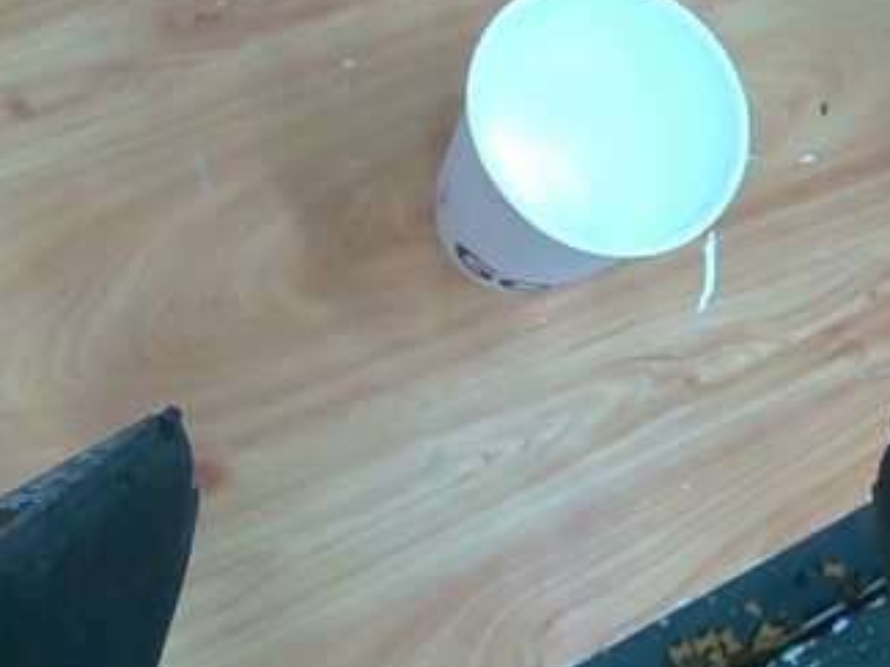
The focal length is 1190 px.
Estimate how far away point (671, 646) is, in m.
0.444
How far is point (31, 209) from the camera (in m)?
0.401
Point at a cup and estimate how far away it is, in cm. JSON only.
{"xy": [600, 141], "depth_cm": 35.1}
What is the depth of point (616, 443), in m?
0.448
